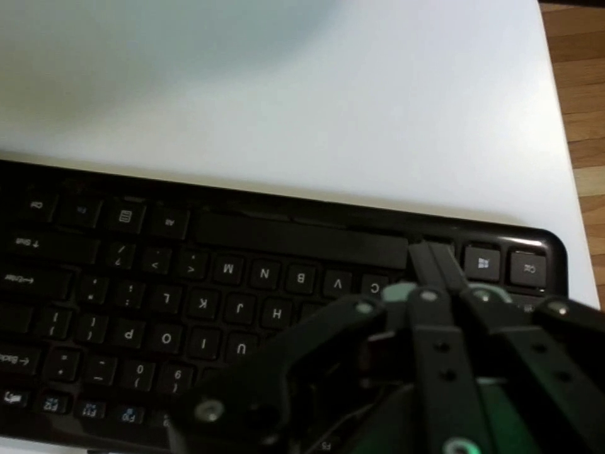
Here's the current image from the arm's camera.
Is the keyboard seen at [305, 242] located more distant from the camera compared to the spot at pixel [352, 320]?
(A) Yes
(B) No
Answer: A
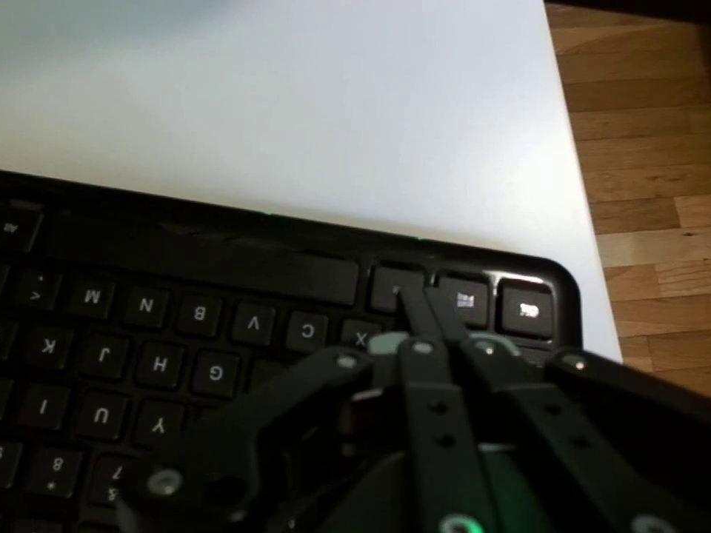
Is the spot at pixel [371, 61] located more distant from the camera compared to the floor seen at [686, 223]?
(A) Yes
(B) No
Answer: B
